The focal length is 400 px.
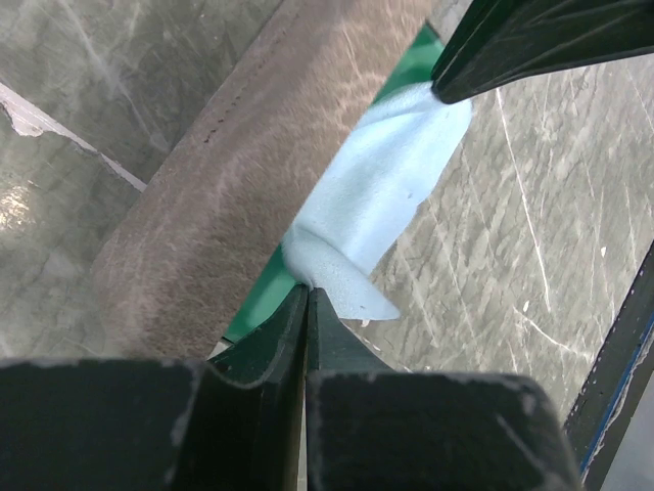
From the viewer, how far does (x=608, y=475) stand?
1.314 feet

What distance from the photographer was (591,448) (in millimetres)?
370

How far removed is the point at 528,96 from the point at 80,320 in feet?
0.875

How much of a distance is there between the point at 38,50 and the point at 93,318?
0.089 meters

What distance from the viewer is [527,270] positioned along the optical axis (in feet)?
0.906

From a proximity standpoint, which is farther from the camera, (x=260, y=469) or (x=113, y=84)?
(x=113, y=84)

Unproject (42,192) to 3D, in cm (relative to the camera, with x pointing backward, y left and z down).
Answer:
(-12.8, 9.2, -1.8)

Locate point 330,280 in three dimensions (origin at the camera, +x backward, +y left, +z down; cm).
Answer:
(-15.6, -0.2, 1.3)

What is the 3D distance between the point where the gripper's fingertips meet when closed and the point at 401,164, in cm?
7.0

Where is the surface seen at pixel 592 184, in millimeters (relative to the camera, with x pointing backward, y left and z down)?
(-303, -204, -49)

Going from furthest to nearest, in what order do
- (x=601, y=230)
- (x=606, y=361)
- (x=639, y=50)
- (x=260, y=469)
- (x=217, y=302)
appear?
(x=606, y=361)
(x=601, y=230)
(x=639, y=50)
(x=217, y=302)
(x=260, y=469)

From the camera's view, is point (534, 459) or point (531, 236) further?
point (531, 236)

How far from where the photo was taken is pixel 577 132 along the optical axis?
0.282 metres

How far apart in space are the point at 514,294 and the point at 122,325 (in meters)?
0.254

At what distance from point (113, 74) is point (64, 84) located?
1.5 centimetres

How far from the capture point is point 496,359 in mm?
274

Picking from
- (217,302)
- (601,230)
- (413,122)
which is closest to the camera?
(217,302)

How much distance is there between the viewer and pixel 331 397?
0.107 feet

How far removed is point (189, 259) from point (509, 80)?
12.9cm

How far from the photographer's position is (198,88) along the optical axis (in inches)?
5.82

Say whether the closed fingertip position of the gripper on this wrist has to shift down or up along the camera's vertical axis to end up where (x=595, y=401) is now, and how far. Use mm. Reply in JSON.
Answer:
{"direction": "down", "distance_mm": 123}

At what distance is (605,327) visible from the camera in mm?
354

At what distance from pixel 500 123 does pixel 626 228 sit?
20.0cm

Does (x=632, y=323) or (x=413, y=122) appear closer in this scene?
(x=413, y=122)

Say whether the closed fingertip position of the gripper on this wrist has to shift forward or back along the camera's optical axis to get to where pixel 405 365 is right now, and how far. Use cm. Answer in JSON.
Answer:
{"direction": "forward", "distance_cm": 7.9}

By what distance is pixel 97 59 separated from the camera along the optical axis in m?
0.130

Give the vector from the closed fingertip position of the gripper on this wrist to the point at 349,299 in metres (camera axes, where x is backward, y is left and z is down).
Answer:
(-0.010, -0.016, 0.003)
